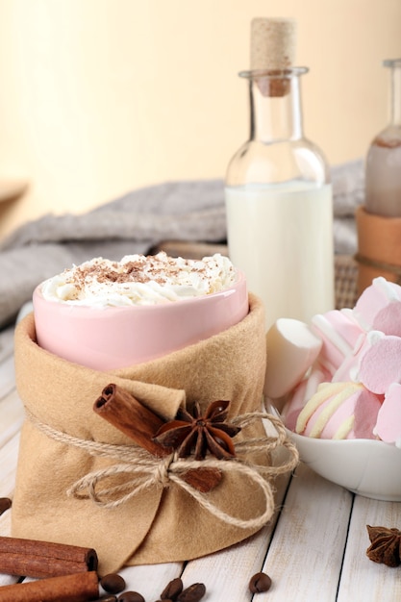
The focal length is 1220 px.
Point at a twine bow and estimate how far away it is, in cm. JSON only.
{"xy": [175, 469], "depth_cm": 49.9}
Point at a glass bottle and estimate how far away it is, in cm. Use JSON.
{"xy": [281, 204], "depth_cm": 71.9}
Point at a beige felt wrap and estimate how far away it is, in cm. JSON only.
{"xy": [154, 505], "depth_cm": 51.9}
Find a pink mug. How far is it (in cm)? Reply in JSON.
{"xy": [135, 327], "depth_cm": 50.3}
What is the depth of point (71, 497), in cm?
52.5
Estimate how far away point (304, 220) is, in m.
0.72
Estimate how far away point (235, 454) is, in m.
0.51
